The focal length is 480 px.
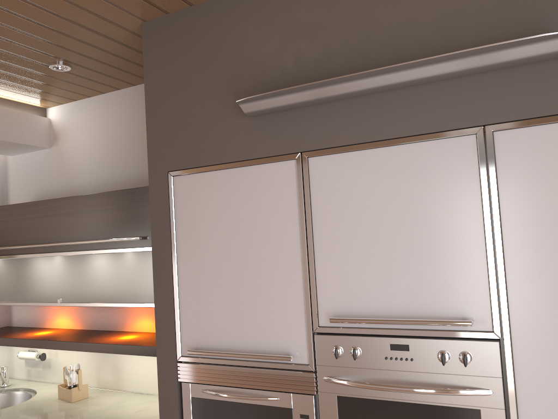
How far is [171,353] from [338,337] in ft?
2.37

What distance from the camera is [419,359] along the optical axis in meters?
1.51

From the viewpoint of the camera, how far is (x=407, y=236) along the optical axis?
154 centimetres

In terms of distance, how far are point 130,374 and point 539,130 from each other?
2469mm

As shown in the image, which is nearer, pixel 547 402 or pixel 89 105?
pixel 547 402

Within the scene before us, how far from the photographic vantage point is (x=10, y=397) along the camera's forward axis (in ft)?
9.95

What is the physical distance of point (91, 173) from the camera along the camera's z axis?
9.87ft

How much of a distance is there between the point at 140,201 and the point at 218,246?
74cm

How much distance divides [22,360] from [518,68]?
3.37 m

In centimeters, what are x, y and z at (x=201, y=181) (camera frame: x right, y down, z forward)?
(-30, -11, 191)

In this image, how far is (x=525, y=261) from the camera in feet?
4.56

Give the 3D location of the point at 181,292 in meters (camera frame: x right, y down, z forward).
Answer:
(-0.39, 0.33, 1.94)

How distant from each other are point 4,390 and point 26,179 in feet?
4.47

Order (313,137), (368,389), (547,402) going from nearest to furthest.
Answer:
(547,402) → (368,389) → (313,137)

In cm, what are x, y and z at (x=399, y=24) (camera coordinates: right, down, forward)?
(39, -60, 156)

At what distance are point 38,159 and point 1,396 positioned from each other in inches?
59.9

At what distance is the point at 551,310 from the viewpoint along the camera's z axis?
1.36m

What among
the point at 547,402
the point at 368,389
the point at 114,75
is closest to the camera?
the point at 547,402

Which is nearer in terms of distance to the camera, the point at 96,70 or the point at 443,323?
the point at 443,323

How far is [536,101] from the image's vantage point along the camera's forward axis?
1.38 m

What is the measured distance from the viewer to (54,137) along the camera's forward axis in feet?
10.4

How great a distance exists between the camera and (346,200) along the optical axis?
5.37 ft

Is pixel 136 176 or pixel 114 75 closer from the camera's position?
pixel 114 75
